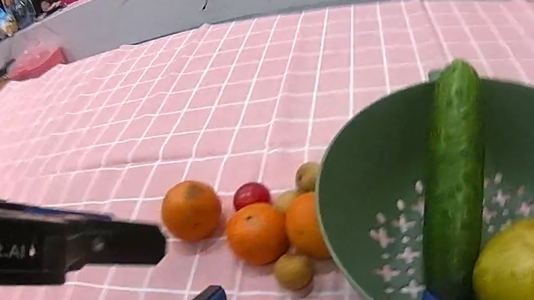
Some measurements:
[request] How far would I have to move to get from the big yellow-green round citrus near (531, 274) to the small tan fruit near (295, 271) in a straight line?
[reply] I get 14.1 cm.
[request] From the camera's point of view, which is nearer: the small tan fruit near (295, 271) or the big yellow-green round citrus?
[reply] Looks like the big yellow-green round citrus.
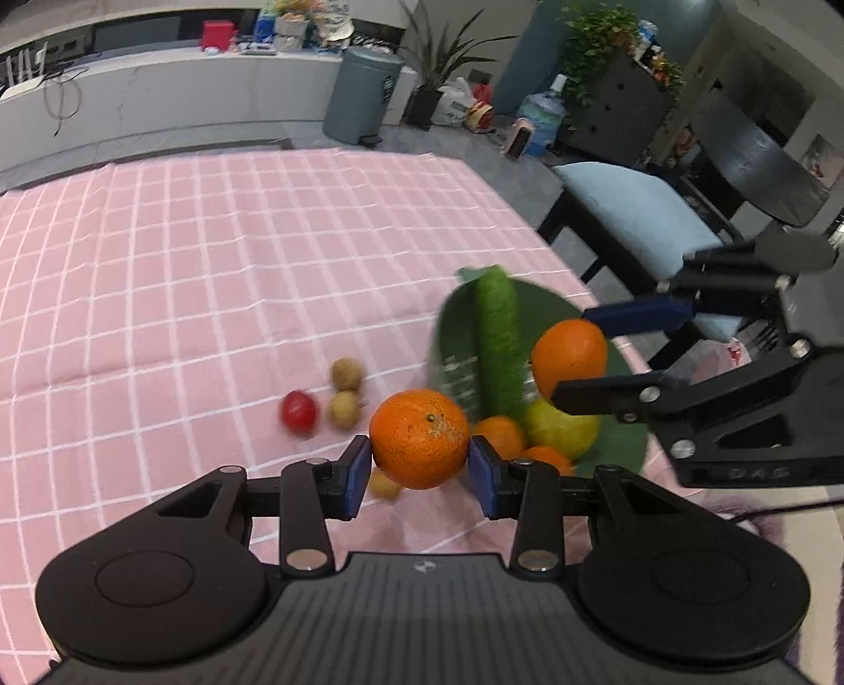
[request] How far would I have to move to get from the red tomato near (297, 414) to the small yellow fruit near (344, 412) in a straight line?
[reply] I get 3.3 cm.
[request] From the camera's point of view, which is nearer: the speckled orange near (417, 429) or the red tomato?
[reply] Looks like the speckled orange.
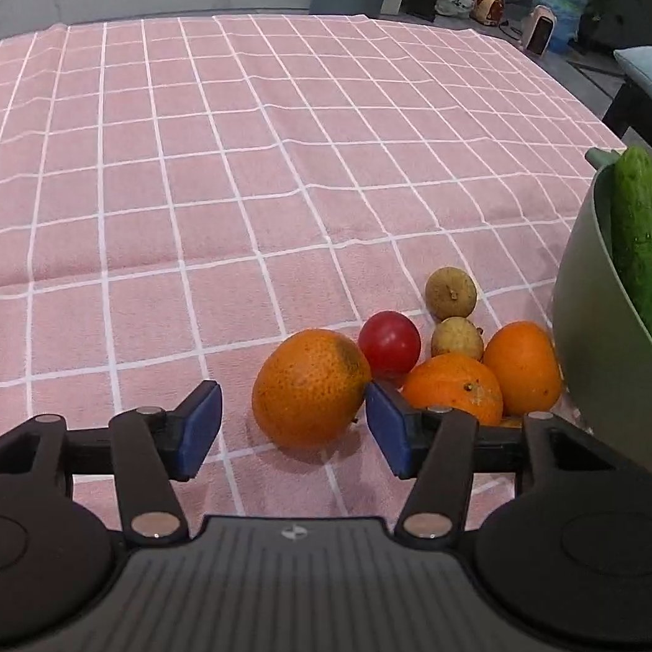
[request] How far would I have to move to get from the red tomato near (389, 340) to the green bowl near (620, 382) in a straight line?
[reply] I get 10.3 cm.
